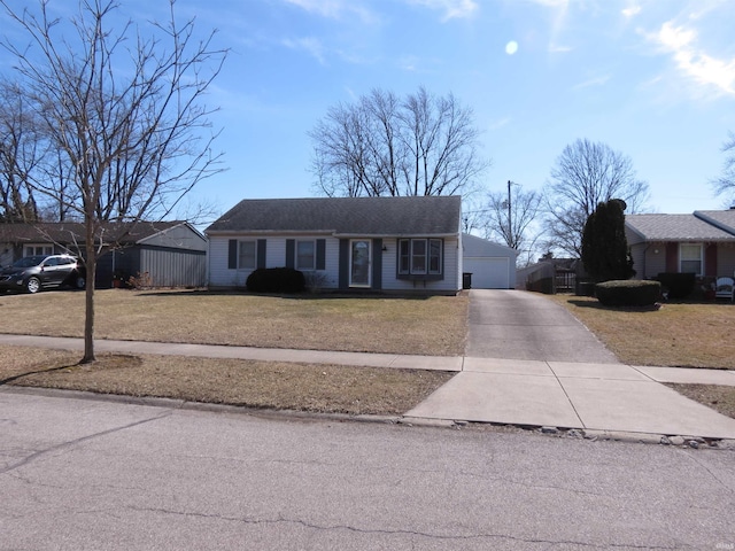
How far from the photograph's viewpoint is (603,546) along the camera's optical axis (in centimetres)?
323

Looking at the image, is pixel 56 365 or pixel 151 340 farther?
pixel 151 340

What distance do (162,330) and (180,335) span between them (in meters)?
0.96

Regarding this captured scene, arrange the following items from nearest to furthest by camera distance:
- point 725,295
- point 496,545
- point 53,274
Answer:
1. point 496,545
2. point 725,295
3. point 53,274

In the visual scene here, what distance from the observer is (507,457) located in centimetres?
489

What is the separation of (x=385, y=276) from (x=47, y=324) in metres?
12.4

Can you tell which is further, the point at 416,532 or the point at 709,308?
the point at 709,308

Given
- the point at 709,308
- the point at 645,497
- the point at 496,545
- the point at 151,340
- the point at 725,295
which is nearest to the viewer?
the point at 496,545

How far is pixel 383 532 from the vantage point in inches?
134

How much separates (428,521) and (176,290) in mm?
22357

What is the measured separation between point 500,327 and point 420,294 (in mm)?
7930

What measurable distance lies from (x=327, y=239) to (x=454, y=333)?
37.4 feet

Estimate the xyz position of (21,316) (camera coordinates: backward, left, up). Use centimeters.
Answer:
(-1483, 1001, -118)

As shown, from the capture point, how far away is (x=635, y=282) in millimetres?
16266

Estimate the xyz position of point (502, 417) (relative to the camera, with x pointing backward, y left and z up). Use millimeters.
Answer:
(-6133, -1613, -1695)

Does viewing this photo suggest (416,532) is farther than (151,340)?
No

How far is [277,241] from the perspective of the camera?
898 inches

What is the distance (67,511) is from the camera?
12.0 feet

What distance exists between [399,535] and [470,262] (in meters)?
32.0

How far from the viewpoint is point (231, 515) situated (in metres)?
3.62

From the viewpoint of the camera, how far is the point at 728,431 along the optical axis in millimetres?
5609

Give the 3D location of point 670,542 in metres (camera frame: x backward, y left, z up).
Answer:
(-3.29, -1.94, -1.71)

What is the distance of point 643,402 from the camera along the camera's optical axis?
22.2 feet
